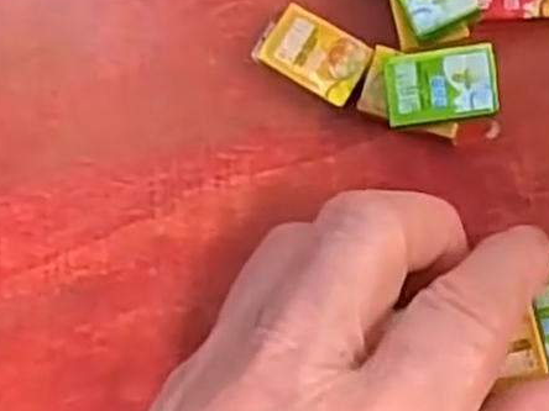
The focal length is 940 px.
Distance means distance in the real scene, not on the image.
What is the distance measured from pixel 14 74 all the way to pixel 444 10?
11.6cm

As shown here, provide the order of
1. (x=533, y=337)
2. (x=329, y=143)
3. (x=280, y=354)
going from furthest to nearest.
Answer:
(x=329, y=143)
(x=533, y=337)
(x=280, y=354)

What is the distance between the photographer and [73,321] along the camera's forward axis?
0.24 metres

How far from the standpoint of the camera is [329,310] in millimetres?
174

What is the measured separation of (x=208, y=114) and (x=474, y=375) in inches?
4.13

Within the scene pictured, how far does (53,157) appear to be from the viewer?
25.3 centimetres

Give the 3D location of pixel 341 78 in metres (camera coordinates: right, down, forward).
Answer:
(0.016, -0.031, 0.228)

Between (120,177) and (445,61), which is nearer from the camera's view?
(445,61)

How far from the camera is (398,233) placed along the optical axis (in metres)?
0.18

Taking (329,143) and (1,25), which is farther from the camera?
(1,25)

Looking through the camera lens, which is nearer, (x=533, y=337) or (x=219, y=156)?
(x=533, y=337)

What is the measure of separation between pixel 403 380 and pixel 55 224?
0.380 feet

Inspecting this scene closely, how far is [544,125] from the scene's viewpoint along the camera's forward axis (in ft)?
0.73

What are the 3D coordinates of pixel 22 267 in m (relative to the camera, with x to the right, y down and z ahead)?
(-0.064, 0.016, 0.250)

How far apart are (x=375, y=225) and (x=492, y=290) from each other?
0.03 m

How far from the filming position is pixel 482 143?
22.6 cm

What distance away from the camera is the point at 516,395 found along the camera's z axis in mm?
199

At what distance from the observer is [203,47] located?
24.6 cm

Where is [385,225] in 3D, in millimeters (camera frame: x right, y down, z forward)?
(21, 4, 182)

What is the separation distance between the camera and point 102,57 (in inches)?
10.03

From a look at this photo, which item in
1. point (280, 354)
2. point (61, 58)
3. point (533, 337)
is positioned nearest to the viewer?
point (280, 354)

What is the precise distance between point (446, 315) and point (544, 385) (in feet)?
0.13

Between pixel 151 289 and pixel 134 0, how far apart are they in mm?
76
